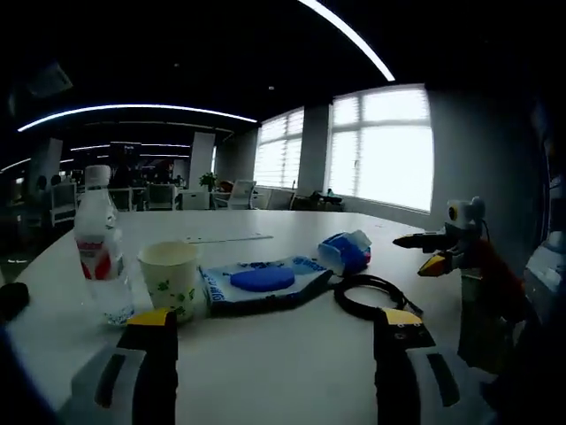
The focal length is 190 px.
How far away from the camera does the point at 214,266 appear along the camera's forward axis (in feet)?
1.153

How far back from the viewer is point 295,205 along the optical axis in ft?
9.326

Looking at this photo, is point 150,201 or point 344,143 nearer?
point 150,201

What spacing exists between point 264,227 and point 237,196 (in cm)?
204.4

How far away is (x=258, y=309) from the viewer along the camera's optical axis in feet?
0.785

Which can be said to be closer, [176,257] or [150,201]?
[176,257]

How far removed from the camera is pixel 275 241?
22.76 inches

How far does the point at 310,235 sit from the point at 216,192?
8.785ft

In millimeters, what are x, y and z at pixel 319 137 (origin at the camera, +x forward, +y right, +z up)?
(2852, 662, 1458)

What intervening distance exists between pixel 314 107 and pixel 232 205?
2.307 meters

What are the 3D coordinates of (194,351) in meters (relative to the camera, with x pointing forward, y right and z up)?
(0.144, -0.088, -0.129)

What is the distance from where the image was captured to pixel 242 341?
17.4 centimetres

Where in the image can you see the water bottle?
(99, 247)

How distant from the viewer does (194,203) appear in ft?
8.867

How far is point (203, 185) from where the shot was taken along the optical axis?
10.606ft

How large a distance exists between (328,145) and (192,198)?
2.313m

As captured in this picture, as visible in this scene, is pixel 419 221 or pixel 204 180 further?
pixel 204 180

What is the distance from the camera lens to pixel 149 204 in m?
2.115
